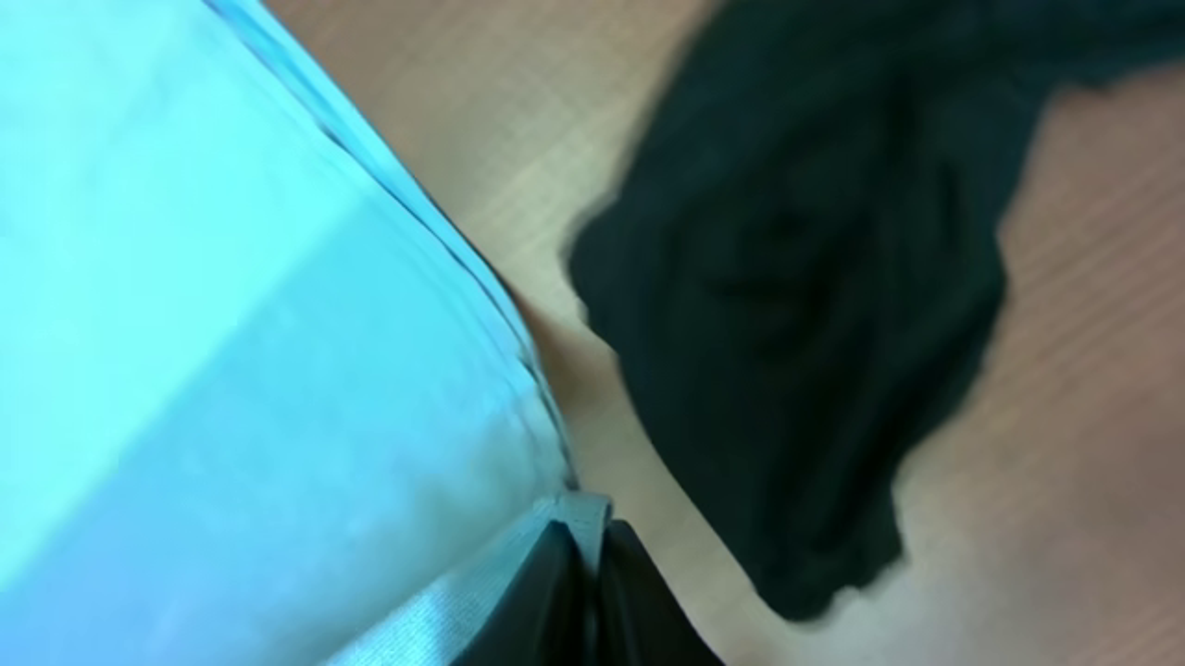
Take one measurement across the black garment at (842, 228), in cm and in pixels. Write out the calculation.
Physical size ≈ 15.5 cm
Edges: (652, 121), (997, 315)
Size in pixels = sqrt((997 - 652)^2 + (315 - 121)^2) = 396 px
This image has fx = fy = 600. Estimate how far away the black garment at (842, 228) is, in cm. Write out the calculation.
Distance = focal length * physical size / size in pixels = 600 * 15.5 / 396 = 23.5 cm
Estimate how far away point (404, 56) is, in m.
0.263
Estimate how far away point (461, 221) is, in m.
0.270
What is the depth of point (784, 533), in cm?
25.3
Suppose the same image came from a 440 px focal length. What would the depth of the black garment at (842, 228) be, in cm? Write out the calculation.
Distance = focal length * physical size / size in pixels = 440 * 15.5 / 396 = 17.2 cm
